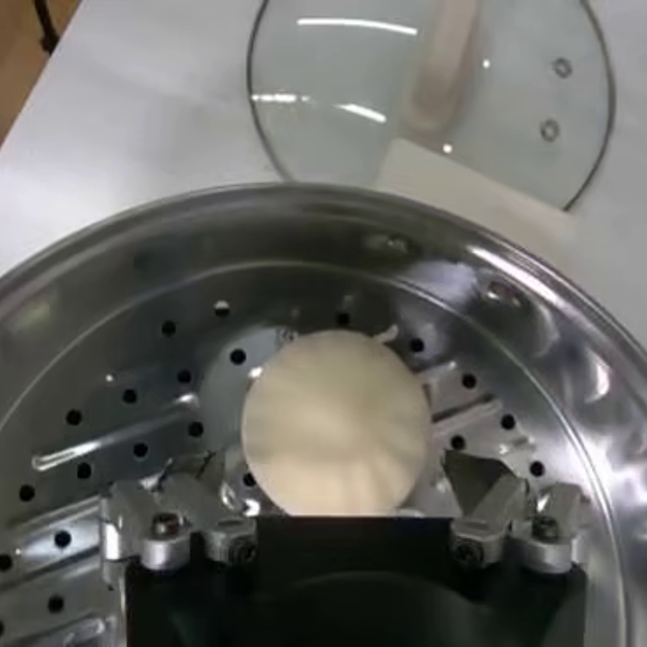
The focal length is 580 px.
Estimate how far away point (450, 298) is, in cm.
25.2
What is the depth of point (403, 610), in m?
0.128
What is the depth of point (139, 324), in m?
0.253
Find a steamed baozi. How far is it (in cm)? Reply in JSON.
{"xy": [334, 426], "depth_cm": 20.6}
